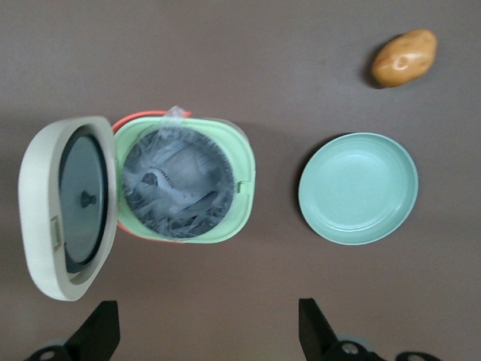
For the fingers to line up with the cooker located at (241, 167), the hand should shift 2.1cm to the right.
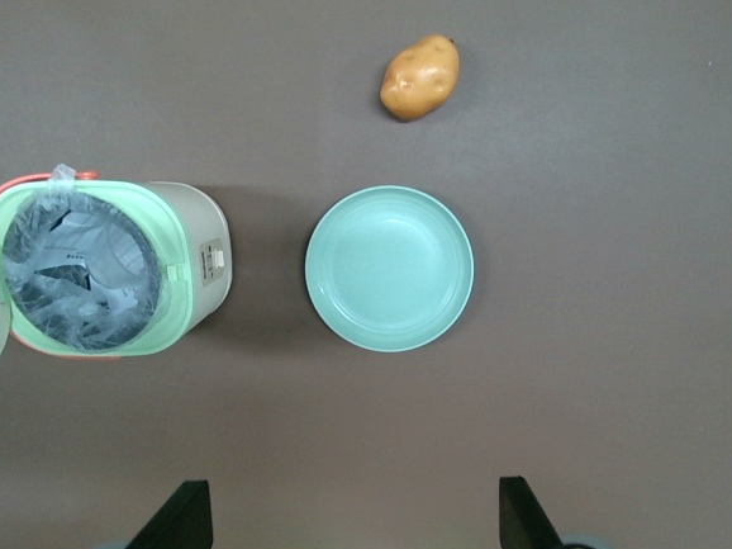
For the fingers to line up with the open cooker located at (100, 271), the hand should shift 24.6cm to the left.
